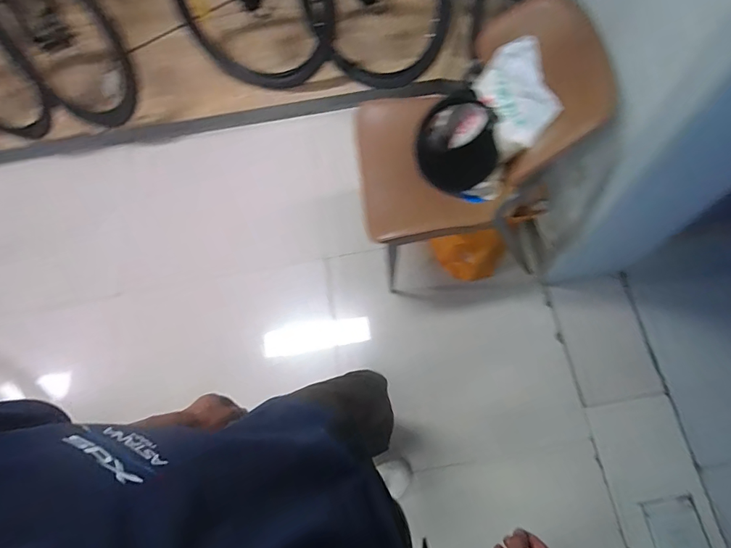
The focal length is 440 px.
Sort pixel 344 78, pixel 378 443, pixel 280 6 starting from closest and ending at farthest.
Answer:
pixel 378 443
pixel 280 6
pixel 344 78

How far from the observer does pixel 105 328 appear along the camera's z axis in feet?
5.219

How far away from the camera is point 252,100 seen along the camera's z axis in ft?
5.862

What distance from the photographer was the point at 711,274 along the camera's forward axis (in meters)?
1.389

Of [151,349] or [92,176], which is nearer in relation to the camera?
[151,349]

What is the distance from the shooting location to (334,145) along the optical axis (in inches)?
69.91

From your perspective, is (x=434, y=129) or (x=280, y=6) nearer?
(x=434, y=129)

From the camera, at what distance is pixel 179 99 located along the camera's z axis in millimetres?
1776

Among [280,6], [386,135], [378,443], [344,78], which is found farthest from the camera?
[344,78]

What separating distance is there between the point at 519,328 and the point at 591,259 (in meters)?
0.324

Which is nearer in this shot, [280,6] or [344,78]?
[280,6]

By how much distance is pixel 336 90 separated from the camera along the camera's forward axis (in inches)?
69.21

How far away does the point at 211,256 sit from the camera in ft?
5.542

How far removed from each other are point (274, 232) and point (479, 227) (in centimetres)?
85.4

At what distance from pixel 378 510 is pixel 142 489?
27.5 cm

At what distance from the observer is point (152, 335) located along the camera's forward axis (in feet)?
5.245

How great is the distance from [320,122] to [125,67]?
31.75 inches

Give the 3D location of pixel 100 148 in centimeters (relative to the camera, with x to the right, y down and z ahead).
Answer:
(-105.7, -50.8, 183.1)

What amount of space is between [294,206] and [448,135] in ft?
2.478

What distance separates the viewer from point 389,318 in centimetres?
152.8

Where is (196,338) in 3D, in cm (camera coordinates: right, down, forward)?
(-58.9, 22.5, 160.6)

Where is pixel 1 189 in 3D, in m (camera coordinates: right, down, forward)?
(-1.432, -0.338, 1.842)

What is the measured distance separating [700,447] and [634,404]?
218mm
